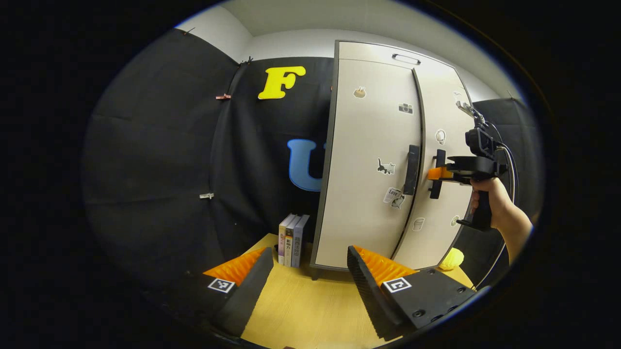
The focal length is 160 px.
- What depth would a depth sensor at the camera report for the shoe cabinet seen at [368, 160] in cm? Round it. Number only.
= 38
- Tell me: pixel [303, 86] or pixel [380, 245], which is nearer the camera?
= pixel [380, 245]
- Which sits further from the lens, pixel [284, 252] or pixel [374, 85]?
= pixel [284, 252]
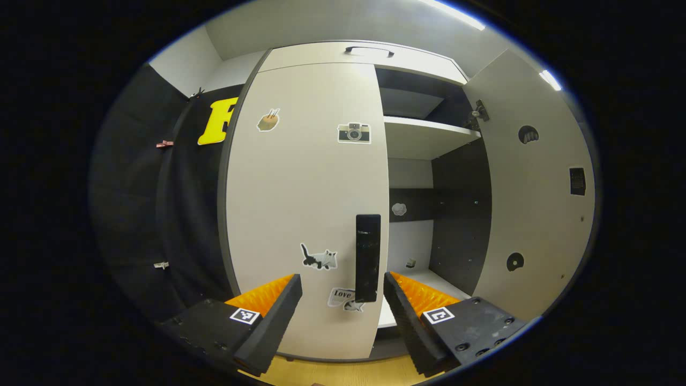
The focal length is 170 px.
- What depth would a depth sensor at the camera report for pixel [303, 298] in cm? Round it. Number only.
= 22
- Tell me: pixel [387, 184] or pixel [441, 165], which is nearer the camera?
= pixel [387, 184]
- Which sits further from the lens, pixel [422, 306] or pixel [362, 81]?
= pixel [362, 81]
